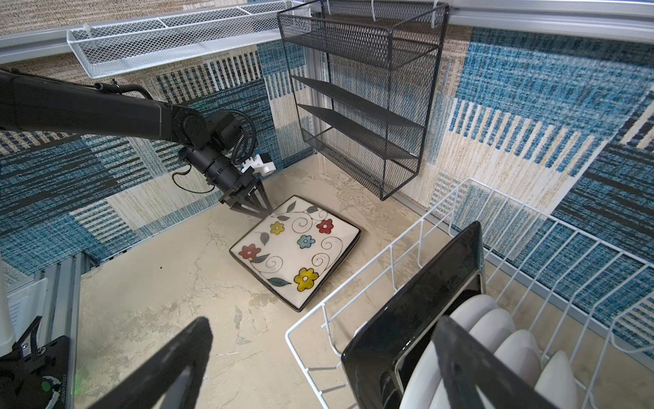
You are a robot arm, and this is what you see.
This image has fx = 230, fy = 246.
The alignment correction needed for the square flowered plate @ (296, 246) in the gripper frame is 6 cm to the left and 22 cm down.
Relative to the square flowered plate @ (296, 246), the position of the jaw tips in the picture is lower.
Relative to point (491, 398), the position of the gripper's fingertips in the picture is higher.
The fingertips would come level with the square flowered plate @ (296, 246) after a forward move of 36 cm.
